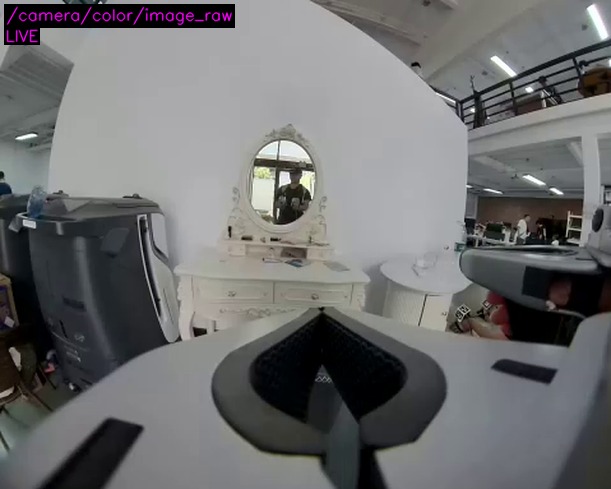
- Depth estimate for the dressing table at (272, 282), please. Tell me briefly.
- The dressing table at (272, 282) sits about 91.9 cm away.
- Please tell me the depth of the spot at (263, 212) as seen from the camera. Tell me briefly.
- Depth: 122.4 cm.
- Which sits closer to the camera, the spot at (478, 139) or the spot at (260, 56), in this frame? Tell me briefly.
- The spot at (260, 56), by the look of it.
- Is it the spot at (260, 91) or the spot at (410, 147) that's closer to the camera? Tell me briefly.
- The spot at (260, 91).
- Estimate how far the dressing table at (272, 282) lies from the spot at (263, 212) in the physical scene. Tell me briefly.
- approx 50.6 cm
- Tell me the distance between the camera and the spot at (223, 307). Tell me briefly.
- The camera is 90.1 cm from the spot at (223, 307).
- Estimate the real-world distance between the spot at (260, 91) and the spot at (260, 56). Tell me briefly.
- My estimate is 28.9 cm.
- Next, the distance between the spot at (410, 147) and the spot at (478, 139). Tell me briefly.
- About 346.7 cm.
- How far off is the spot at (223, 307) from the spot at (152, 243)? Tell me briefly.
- Straight line: 48.2 cm.
